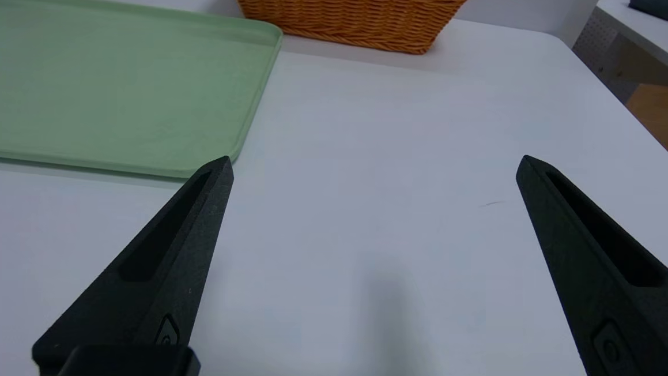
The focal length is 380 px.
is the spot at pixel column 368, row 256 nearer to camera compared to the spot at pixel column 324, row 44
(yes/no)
Yes.
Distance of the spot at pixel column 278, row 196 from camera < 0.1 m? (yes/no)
No.
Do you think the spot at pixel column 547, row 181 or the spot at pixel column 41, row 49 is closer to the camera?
spot at pixel column 547, row 181
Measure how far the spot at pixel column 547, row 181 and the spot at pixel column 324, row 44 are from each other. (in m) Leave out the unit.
0.388
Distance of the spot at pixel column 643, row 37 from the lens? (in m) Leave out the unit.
0.643
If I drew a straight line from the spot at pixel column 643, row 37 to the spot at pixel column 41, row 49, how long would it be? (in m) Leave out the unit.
0.884
